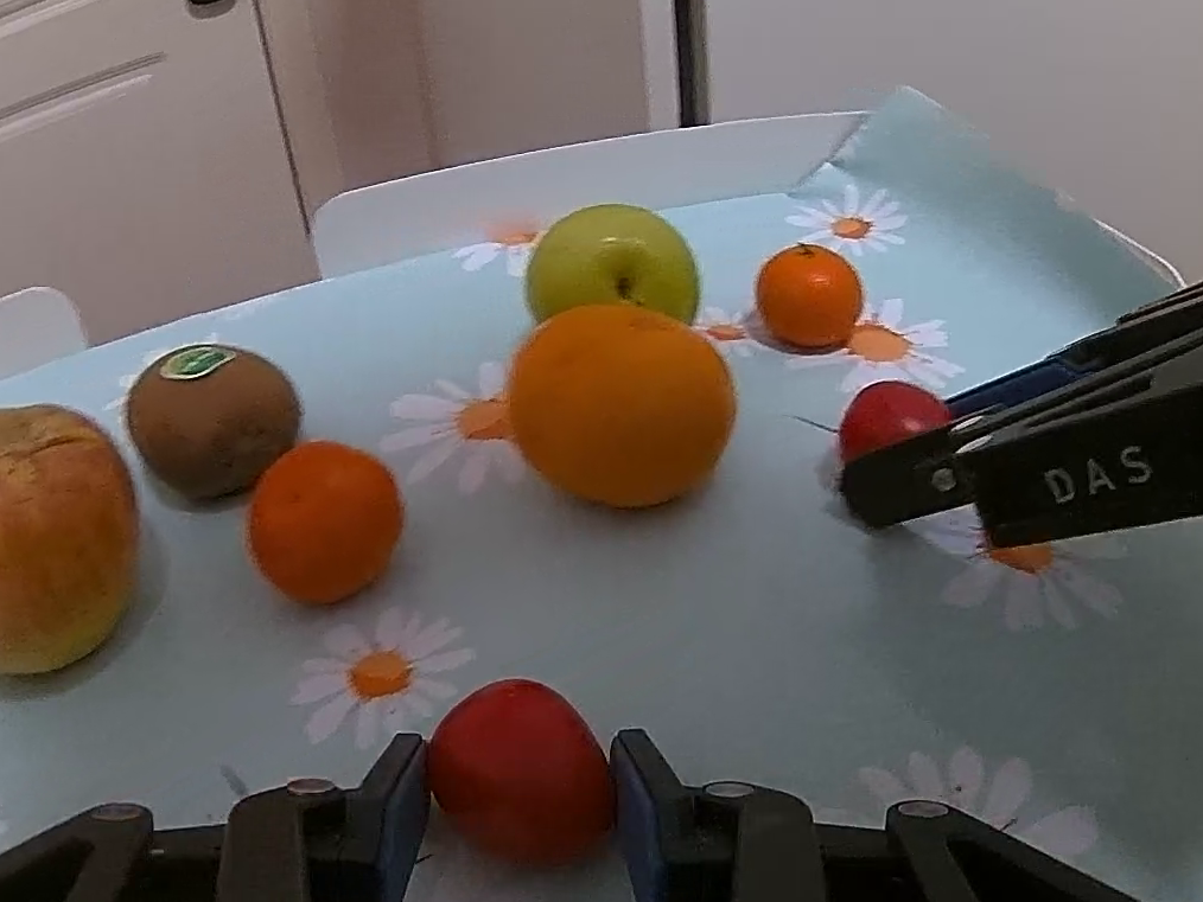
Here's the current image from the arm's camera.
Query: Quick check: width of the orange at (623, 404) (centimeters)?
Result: The orange at (623, 404) is approximately 5.6 centimeters in width.
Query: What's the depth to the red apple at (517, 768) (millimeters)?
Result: The estimated depth of the red apple at (517, 768) from the camera is 139 millimeters.
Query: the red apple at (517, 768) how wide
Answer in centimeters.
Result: The red apple at (517, 768) is approximately 2.8 centimeters in width.
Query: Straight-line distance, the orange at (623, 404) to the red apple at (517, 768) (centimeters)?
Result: Measured point to point, the orange at (623, 404) and the red apple at (517, 768) are 9.7 centimeters apart.
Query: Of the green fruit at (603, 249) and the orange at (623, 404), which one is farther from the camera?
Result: Measured from the camera, the farther of the orange at (623, 404) and the green fruit at (603, 249) is the green fruit.
